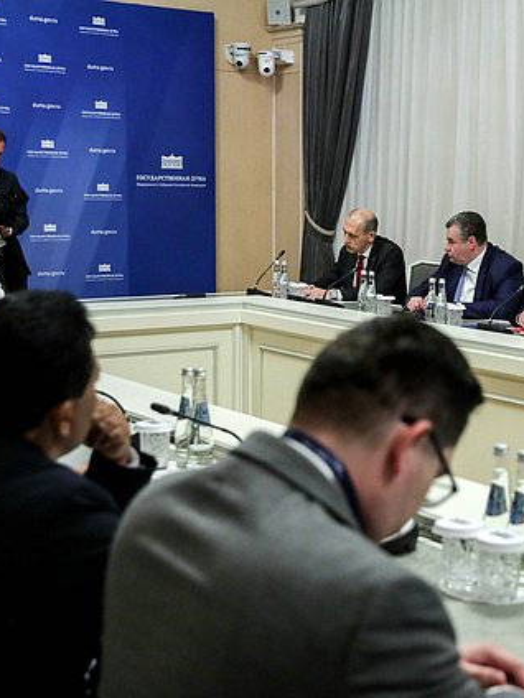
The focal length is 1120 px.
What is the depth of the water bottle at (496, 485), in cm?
188.0
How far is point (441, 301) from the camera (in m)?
4.887
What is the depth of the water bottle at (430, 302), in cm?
500.4
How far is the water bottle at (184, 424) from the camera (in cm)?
271.9
